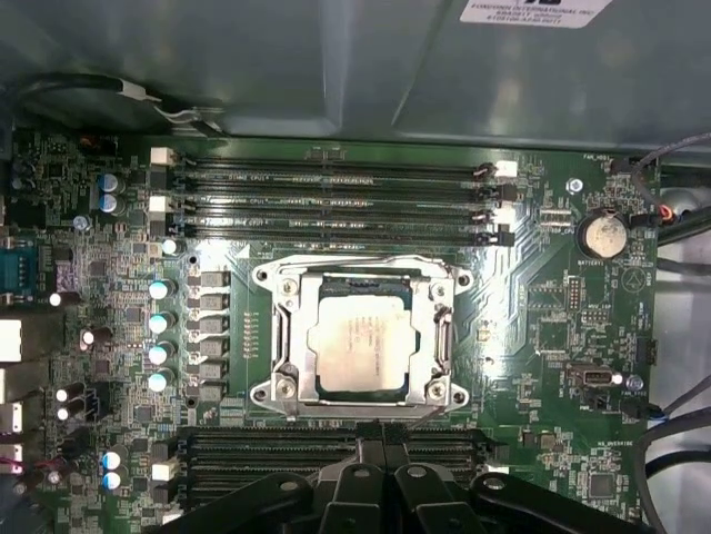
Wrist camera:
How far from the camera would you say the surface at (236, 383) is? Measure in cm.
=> Somewhere near 20.7cm.
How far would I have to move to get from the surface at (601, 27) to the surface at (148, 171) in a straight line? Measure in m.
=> Close to 0.184m.
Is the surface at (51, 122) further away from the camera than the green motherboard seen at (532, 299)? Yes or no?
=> no
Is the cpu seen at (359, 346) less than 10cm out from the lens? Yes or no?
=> no
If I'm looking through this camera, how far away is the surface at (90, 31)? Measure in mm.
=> 122mm or so.
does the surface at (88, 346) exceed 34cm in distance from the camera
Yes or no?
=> no
